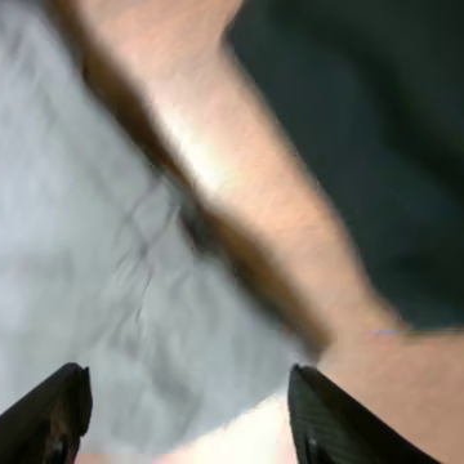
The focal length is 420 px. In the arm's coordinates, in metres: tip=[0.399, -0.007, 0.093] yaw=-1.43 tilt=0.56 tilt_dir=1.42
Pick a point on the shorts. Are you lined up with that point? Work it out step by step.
Shorts: pixel (27, 245)
Spot straight below the gripper: (314, 255)
Offset right in the picture ≈ -0.198 m
Offset up in the picture ≈ -0.031 m, ignoring height (the point only appears above the landing spot because of the viewpoint)
Picture right, in the arm's axes = (cos(yaw), sin(yaw)) = (cos(-1.43), sin(-1.43)) = (0.140, -0.990)
Picture up, in the arm's axes = (-sin(yaw), cos(yaw)) = (0.990, 0.140)
Move = offset right · picture right + offset up · picture up = -0.198 · (0.140, -0.990) + (-0.031) · (0.990, 0.140) = (-0.058, 0.192) m
New position = tip + move = (0.399, -0.007) + (-0.058, 0.192) = (0.341, 0.185) m
Length of the move = √((-0.058)² + 0.192²) = 0.201 m
Lined up (within 0.02 m)? 0.201 ≥ 0.02, so no
